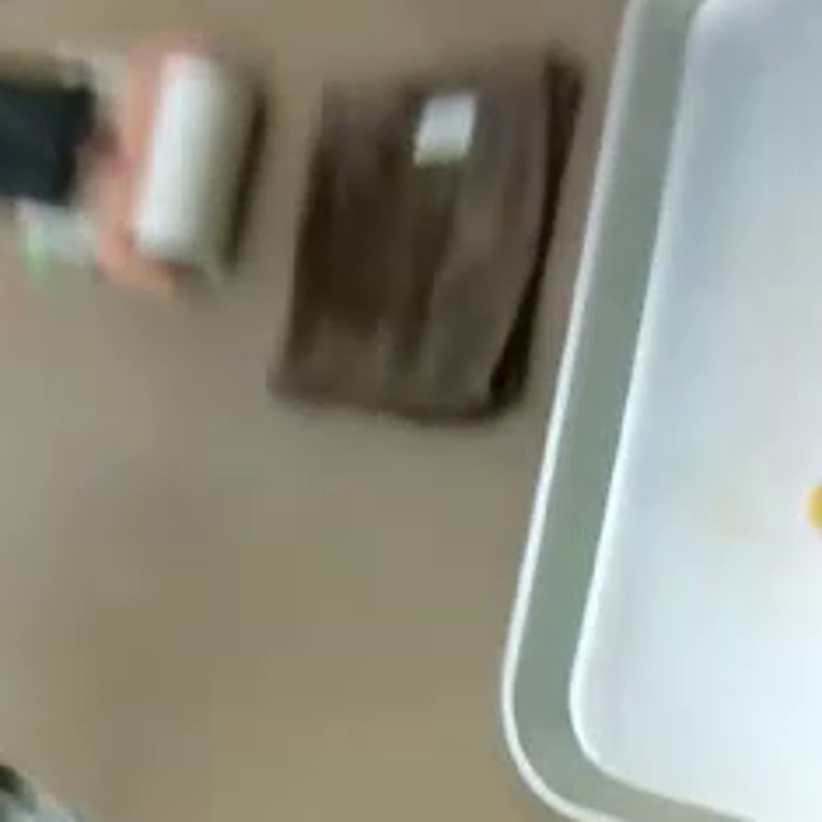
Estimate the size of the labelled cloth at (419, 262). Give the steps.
Actual size ~ 16.6 cm
Edge pixels: (392, 412), (454, 71)
Apparent size = sqrt((454 - 392)**2 + (412 - 71)**2) = 347 px
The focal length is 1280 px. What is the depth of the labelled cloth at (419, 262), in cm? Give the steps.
Depth = focal length * actual size / apparent size = 1280 * 16.6 / 347 = 61.2 cm
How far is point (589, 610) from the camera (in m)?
0.493
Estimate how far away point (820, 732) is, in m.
0.413
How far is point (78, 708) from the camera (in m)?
0.781
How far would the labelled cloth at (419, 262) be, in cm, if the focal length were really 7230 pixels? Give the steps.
Depth = focal length * actual size / apparent size = 7230 * 16.6 / 347 = 345.9 cm
